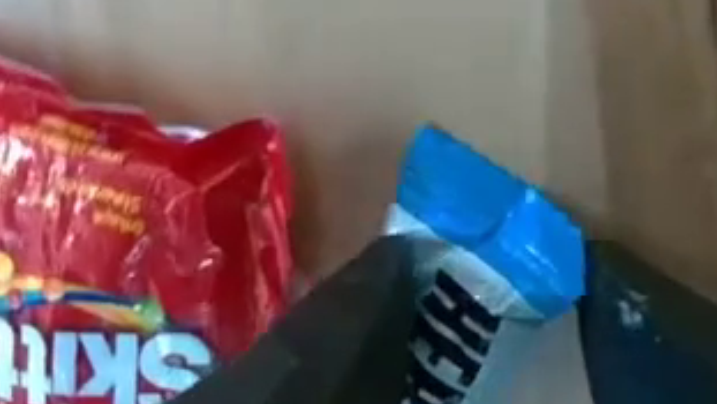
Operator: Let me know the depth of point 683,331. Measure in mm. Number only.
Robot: 73
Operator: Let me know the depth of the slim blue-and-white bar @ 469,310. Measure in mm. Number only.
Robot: 94
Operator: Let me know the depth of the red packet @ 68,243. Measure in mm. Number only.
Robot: 103
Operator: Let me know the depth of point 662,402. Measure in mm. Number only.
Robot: 75
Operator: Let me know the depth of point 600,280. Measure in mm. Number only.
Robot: 91
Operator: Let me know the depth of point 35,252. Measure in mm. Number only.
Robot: 106
